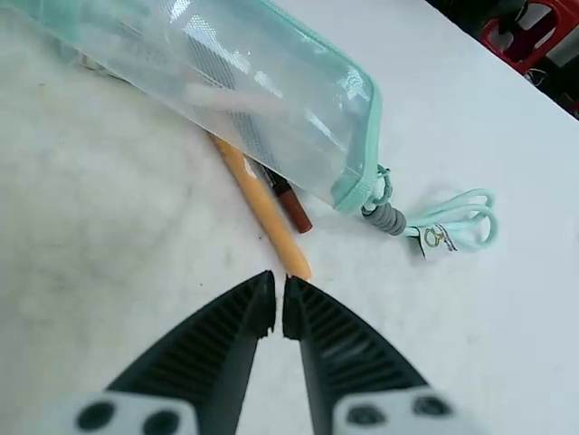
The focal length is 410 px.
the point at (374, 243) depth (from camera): 26.8 cm
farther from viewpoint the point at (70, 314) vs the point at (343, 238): the point at (343, 238)
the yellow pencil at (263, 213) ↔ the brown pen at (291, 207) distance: 1.9 cm
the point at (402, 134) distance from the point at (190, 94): 17.0 cm
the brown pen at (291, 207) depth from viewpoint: 24.0 cm
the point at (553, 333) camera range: 31.3 cm
